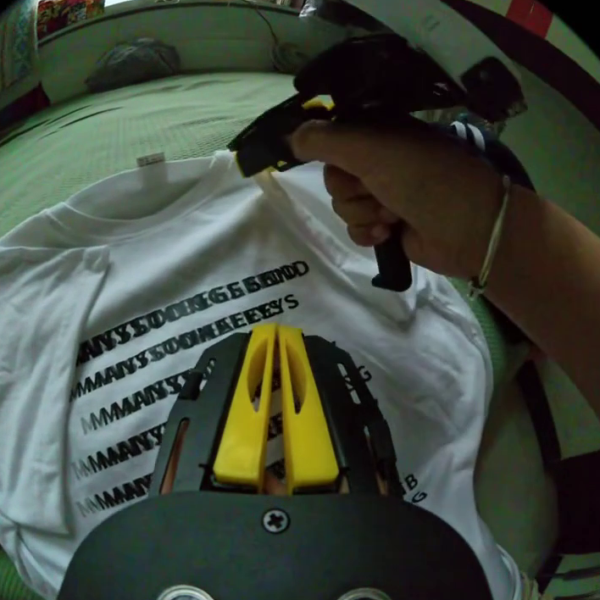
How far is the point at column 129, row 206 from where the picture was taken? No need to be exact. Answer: 20 centimetres
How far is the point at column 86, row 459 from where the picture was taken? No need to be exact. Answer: 10 centimetres
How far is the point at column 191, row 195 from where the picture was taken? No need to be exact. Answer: 24 centimetres
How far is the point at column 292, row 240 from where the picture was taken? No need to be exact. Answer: 25 centimetres
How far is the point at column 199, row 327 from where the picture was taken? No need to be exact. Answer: 17 centimetres
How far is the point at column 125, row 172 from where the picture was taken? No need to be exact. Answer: 19 centimetres
